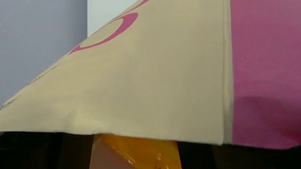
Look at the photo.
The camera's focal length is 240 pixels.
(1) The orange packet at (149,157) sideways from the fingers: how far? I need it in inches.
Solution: About 0.5 inches to the right.
